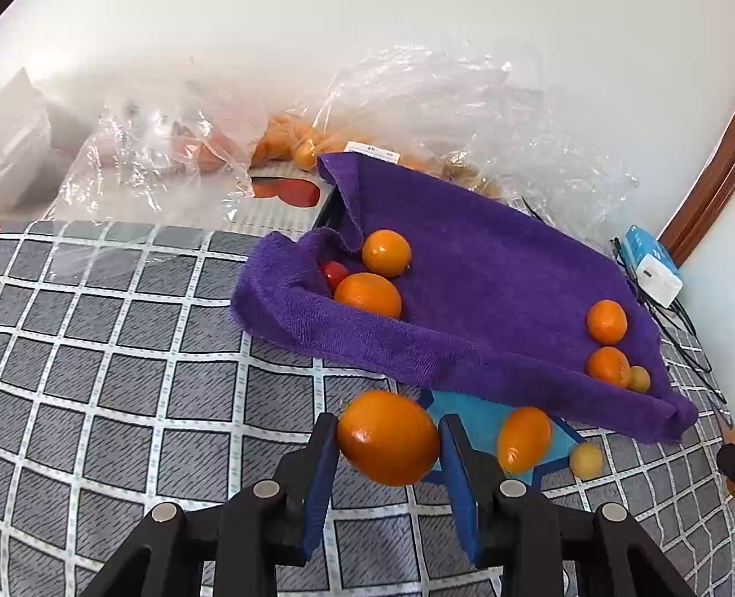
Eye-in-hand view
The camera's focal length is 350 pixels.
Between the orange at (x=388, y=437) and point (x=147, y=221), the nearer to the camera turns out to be the orange at (x=388, y=437).
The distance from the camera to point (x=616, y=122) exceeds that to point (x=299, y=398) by 209 mm.
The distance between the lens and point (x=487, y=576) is 121 mm.
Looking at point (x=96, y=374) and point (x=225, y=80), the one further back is point (x=225, y=80).
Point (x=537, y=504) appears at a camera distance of 63 mm.
